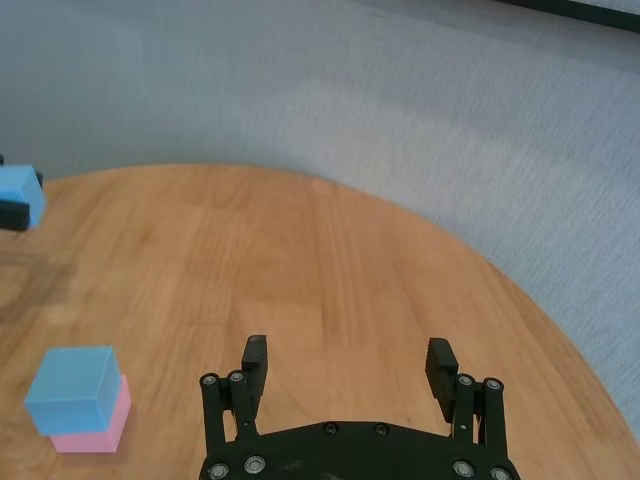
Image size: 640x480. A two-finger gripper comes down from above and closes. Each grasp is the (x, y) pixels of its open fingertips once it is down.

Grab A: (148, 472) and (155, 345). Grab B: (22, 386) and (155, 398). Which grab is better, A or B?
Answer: B

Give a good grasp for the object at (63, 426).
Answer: [[16, 422], [143, 389]]

